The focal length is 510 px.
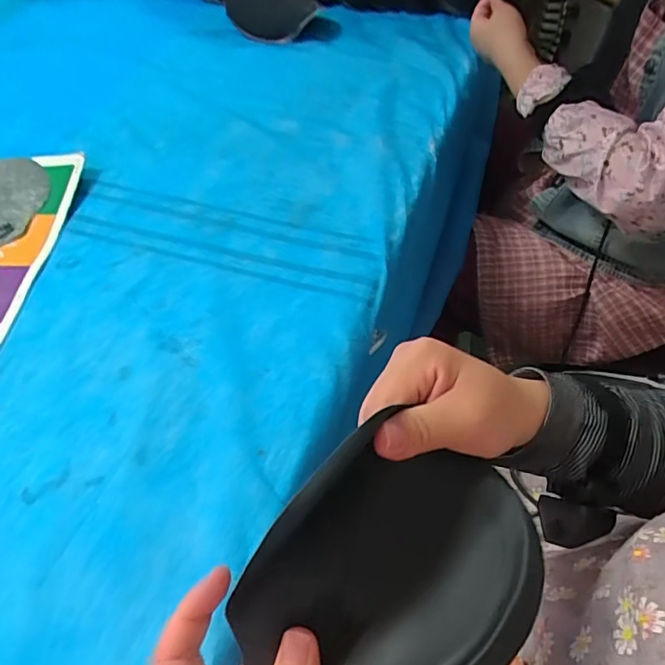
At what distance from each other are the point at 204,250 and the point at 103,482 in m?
0.246

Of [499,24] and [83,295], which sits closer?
[83,295]

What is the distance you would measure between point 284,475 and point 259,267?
0.221 meters

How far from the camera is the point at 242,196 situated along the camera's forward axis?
58.7 cm

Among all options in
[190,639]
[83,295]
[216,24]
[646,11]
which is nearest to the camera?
[190,639]

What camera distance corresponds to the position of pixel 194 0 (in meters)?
0.852

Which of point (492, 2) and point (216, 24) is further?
point (216, 24)

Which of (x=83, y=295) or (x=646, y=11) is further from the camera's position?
(x=646, y=11)

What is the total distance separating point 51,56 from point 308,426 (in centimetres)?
64.0

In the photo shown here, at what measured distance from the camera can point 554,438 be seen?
11.47 inches

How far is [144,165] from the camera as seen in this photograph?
24.95 inches

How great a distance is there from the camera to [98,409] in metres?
0.434

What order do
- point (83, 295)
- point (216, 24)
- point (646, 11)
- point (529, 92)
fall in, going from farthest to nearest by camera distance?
point (216, 24) → point (646, 11) → point (529, 92) → point (83, 295)

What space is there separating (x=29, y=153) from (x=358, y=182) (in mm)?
382

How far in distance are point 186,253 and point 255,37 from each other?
431 millimetres

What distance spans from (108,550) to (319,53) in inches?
26.48

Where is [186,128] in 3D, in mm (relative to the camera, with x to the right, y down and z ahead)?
(-169, -240, 661)

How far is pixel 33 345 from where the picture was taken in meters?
0.485

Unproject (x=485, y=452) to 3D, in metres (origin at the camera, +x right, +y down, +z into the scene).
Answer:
(0.080, 0.063, 0.252)

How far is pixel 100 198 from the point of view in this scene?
0.599 meters

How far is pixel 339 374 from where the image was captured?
44.0 cm

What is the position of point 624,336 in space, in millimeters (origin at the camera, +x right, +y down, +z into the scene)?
(430, 6, 705)

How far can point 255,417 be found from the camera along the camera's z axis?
1.359 ft
